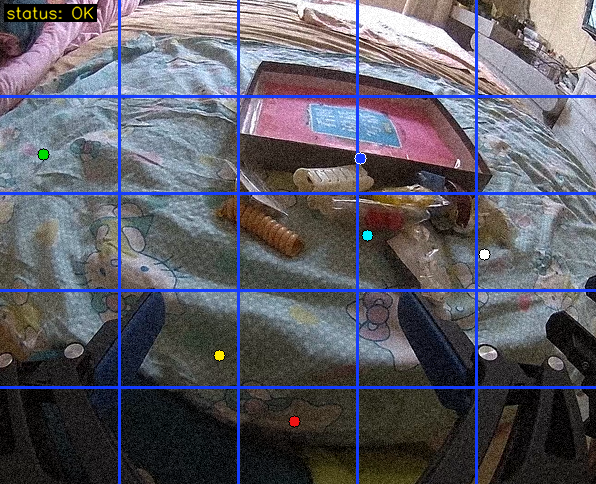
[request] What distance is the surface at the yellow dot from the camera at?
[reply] 18.0 centimetres.
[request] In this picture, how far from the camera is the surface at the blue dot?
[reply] 26.7 centimetres.
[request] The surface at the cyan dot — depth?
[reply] 25.0 centimetres.
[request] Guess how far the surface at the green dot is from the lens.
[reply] 24.3 centimetres.
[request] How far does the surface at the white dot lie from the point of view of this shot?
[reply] 26.0 centimetres.
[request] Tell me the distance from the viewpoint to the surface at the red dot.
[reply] 18.0 centimetres.
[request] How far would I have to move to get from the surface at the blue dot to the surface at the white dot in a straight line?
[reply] 16.9 centimetres.
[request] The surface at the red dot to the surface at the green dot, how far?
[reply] 40.4 centimetres.
